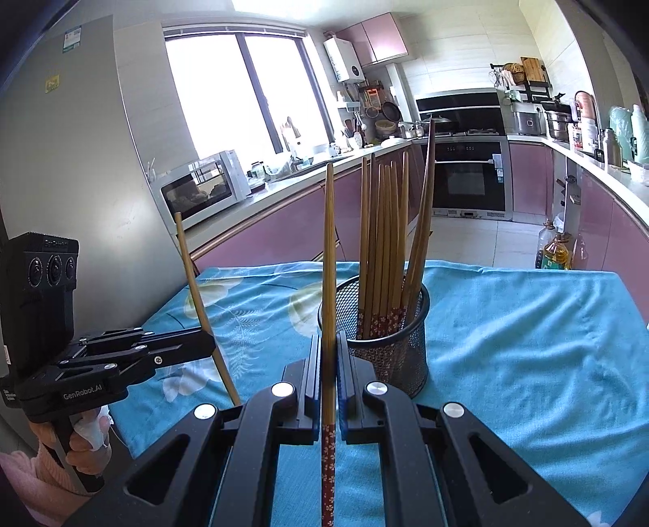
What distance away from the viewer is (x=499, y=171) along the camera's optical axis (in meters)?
1.580

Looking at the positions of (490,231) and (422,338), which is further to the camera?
(490,231)

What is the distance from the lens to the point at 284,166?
1525 mm

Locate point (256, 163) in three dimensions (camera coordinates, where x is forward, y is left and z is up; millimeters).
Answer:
(1505, 464, 787)

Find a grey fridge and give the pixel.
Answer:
[81, 162]

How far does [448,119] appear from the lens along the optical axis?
5.875 ft

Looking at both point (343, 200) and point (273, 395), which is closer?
point (273, 395)

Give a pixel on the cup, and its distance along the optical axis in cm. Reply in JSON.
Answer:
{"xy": [390, 337], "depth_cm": 15.6}

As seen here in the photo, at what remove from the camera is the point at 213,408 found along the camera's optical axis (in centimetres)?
6.7

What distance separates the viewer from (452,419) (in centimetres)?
6.1

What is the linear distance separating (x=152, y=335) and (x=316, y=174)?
114.2 cm

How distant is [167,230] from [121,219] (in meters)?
0.147

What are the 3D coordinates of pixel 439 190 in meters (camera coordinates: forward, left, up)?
(2.088, -1.083, 0.860)

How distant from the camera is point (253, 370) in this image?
0.298 metres

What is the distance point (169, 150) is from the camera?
1020 mm

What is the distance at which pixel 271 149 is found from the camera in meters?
1.701

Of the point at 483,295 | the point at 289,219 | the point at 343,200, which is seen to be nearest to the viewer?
the point at 483,295

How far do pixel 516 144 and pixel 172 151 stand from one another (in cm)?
242.8

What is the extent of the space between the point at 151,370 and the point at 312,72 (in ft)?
8.837
